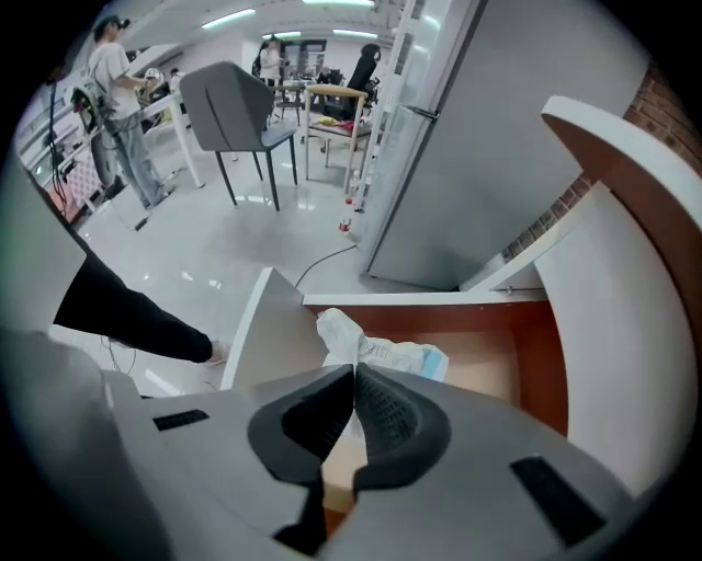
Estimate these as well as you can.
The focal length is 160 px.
Which of the point at x=477, y=205 and the point at x=270, y=335 is at the greater distance from the camera?
point at x=477, y=205
Between the point at x=497, y=341 and the point at x=451, y=180, which is at greater depth?
point at x=451, y=180
Measure the point at x=339, y=129 to the point at x=317, y=288, straight line. I need it in cm. Leave out the unit.
107.3
How much more distant from the viewpoint is the point at x=330, y=238 than the point at x=317, y=288 in cm? Leave out the unit.
18.5
